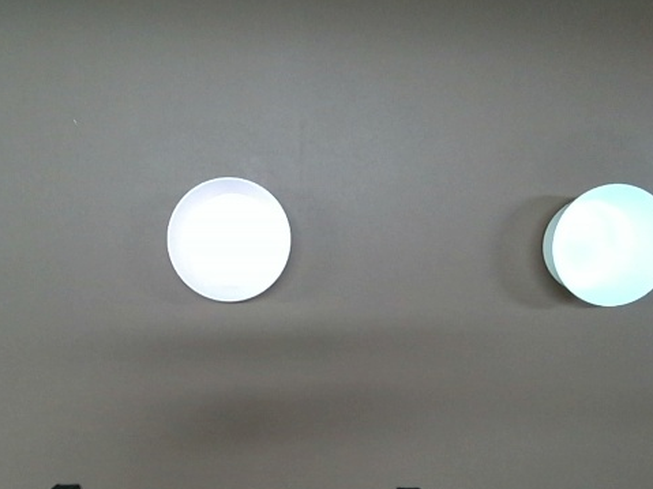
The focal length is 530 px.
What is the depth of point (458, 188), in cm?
54.8
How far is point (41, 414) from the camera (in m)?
0.576
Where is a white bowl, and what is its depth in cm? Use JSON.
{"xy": [611, 247], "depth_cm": 54.4}
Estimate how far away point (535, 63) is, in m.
0.532
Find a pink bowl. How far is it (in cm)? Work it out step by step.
Position in the image: (231, 237)
Endpoints: (166, 240), (291, 240)
Size in pixels = 291 - 166 = 125 px
Real size ≈ 12.2 cm
Depth = focal length · real size / size in pixels = 530 · 12.2 / 125 = 51.7 cm
